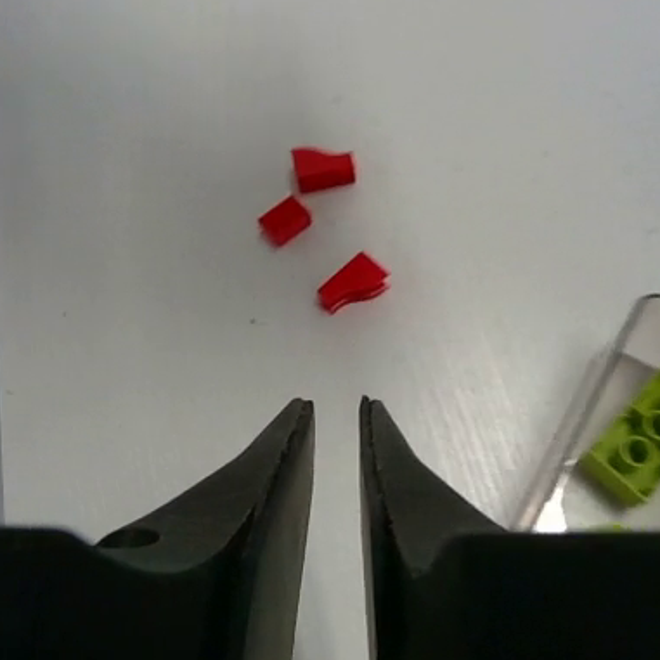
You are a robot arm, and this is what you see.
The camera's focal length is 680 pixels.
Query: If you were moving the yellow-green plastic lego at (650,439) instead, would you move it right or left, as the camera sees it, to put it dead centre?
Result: left
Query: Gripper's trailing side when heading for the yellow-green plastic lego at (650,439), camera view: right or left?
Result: left
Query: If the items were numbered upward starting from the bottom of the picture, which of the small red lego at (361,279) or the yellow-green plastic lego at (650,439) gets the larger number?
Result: the small red lego
